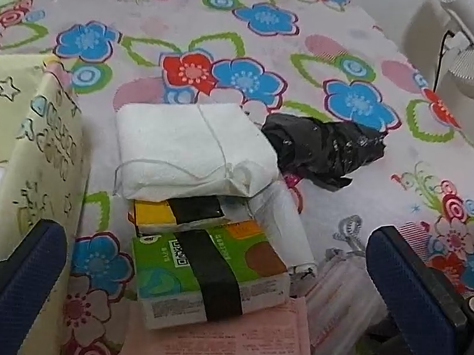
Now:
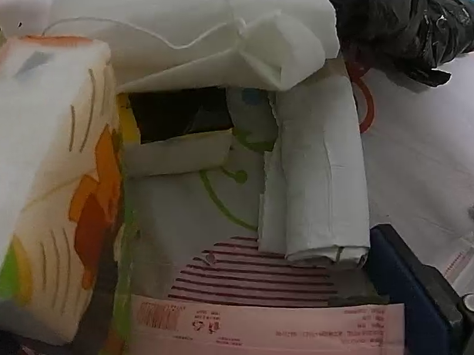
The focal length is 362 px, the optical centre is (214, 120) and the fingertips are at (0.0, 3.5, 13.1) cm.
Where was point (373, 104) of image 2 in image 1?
[302, 200]
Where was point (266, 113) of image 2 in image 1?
[240, 207]
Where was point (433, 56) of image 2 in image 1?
[342, 169]
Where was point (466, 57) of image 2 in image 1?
[369, 165]
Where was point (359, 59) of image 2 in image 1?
[295, 174]
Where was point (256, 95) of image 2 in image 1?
[235, 198]
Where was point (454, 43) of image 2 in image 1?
[358, 158]
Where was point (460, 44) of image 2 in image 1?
[361, 158]
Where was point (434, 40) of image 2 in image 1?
[342, 159]
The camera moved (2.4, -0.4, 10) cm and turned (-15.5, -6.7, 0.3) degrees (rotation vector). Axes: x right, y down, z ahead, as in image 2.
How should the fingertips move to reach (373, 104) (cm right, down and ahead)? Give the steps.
In image 1: (302, 200)
Lens distortion: too large to triangulate
Estimated depth ≈ 14.0 cm
Right of the camera ≈ 6.6 cm
Down from the camera ≈ -0.7 cm
From the fingertips = (right, down, depth) - fingertips = (6.6, -0.7, 14.0) - (0.0, 3.5, 13.1) = (6.6, -4.2, 0.9) cm
Between the fingers? no
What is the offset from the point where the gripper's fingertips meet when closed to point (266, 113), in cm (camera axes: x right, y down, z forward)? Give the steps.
In image 1: (240, 207)
Lens distortion: too large to triangulate
Estimated depth ≈ 13.8 cm
Right of the camera = (x - centre x) · depth / focal length = (266 - 214) · 13.8 / 362 = 2.0 cm
Down from the camera = (y - centre y) · depth / focal length = (113 - 120) · 13.8 / 362 = -0.3 cm
From the fingertips = (right, down, depth) - fingertips = (2.0, -0.3, 13.8) - (0.0, 3.5, 13.1) = (2.0, -3.8, 0.7) cm
Between the fingers? no
